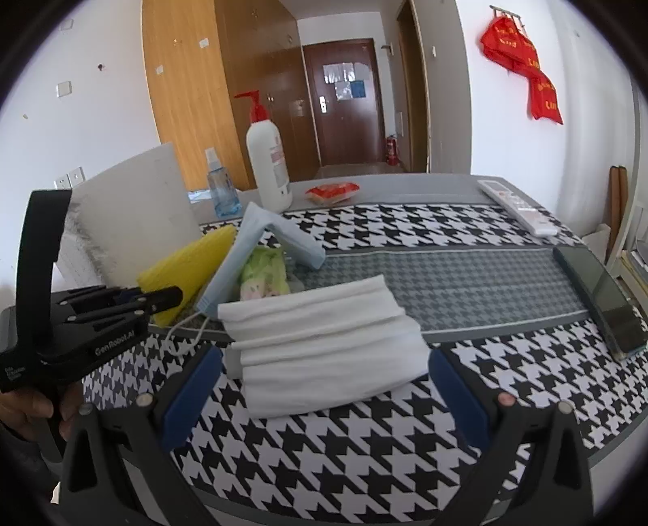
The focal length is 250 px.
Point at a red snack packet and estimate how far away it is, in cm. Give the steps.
Position in the image: (325, 194)
Endpoints: (310, 200), (357, 184)
Apparent size = sqrt((357 - 310)^2 + (200 - 184)^2) = 50 px
Actual size: about 7.7 cm
Depth = focal length * actual size / apparent size = 250 * 7.7 / 50 = 38.5 cm
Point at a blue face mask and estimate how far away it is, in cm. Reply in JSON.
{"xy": [300, 245], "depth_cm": 20.6}
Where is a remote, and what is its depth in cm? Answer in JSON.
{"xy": [527, 214], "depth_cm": 24.5}
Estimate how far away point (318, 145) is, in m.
3.395
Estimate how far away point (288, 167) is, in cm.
208.3
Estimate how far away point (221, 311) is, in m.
0.148
